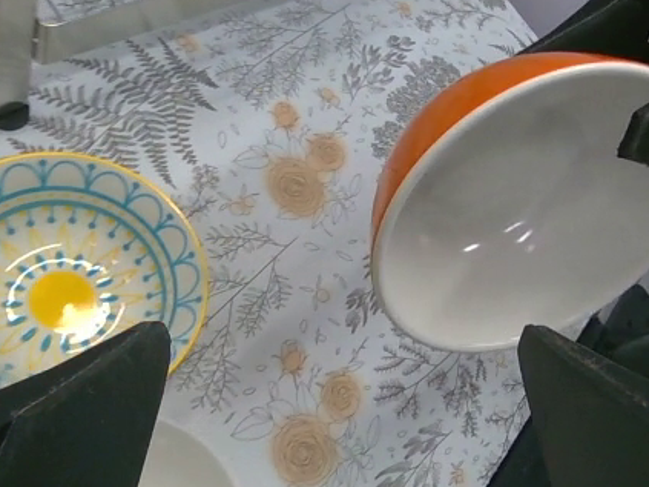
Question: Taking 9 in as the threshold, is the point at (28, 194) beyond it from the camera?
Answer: yes

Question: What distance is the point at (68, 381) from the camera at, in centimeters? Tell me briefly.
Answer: Looking through the camera, the point at (68, 381) is about 10.2 cm away.

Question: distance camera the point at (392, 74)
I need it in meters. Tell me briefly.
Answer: The point at (392, 74) has a depth from the camera of 0.498 m.

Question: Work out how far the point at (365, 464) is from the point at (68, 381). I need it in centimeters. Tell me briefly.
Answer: The Euclidean distance from the point at (365, 464) to the point at (68, 381) measures 28.5 cm.

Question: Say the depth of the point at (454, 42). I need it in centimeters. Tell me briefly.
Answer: Seen from the camera, the point at (454, 42) lies at a depth of 55.5 cm.

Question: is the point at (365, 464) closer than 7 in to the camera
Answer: no

